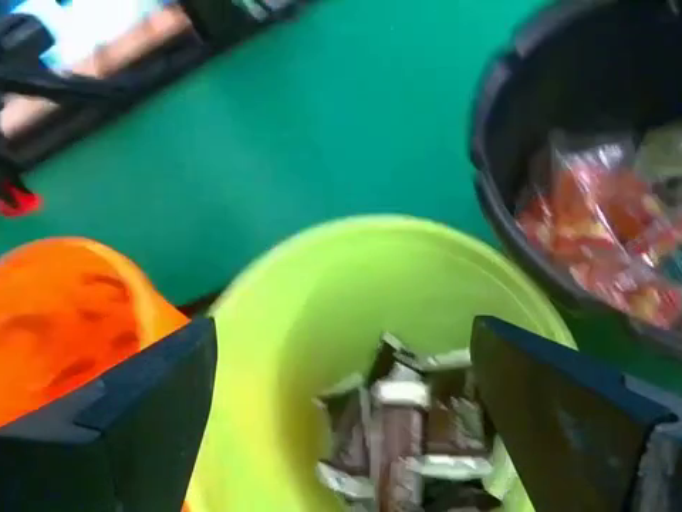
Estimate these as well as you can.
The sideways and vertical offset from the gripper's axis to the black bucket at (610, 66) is 13 centimeters to the right and 6 centimeters up.
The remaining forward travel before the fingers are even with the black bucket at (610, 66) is 14 centimeters.
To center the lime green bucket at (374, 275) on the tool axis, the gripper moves 2 centimeters to the right and 3 centimeters down.
